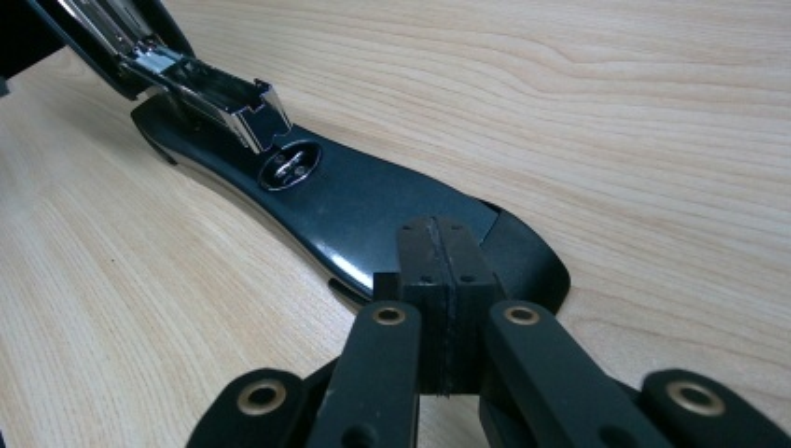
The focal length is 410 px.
Relative to where the round metal anvil plate near 288,167 is in the frame, is the silver staple channel up or down?
up
Move the silver staple channel, not the camera: which way, horizontally, gets it centred in the image?
right
